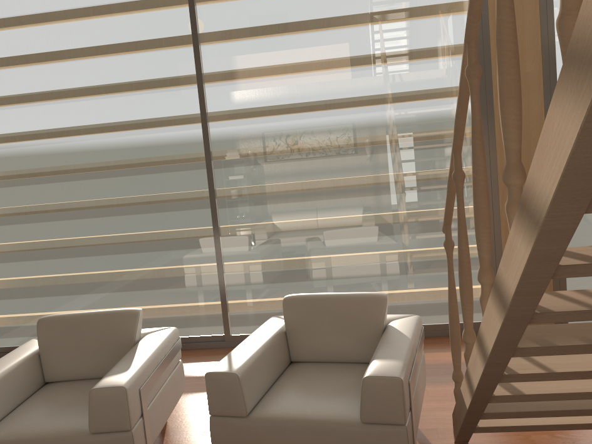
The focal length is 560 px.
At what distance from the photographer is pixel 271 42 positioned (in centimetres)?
427

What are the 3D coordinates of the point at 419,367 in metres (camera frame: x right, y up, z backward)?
(0.63, -0.74, -2.83)

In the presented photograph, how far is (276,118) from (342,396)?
2447 millimetres

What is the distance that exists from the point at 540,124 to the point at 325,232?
1.80 meters

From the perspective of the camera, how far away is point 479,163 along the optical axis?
1.72m

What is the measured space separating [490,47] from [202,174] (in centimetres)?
241

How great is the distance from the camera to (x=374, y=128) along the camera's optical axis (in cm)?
424

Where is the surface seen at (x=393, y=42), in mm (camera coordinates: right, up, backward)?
(730, 1347, -4148)

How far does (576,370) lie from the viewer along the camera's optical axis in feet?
6.19

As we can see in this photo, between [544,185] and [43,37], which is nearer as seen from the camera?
[544,185]

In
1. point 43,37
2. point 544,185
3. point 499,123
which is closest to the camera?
point 544,185

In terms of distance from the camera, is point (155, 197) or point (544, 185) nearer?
point (544, 185)

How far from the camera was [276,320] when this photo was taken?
3.19 metres

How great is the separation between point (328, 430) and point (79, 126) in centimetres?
337

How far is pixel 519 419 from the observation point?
2.62 m

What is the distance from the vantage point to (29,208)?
15.5 ft

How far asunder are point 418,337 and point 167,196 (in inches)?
99.3

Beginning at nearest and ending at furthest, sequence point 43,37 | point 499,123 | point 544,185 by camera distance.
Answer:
1. point 544,185
2. point 499,123
3. point 43,37

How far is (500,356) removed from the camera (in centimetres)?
166

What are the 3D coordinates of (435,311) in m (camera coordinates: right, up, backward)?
(1.09, -0.70, -4.35)

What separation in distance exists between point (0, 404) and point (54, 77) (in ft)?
9.28

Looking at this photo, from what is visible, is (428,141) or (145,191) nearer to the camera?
(428,141)

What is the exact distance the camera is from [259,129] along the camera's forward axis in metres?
4.36
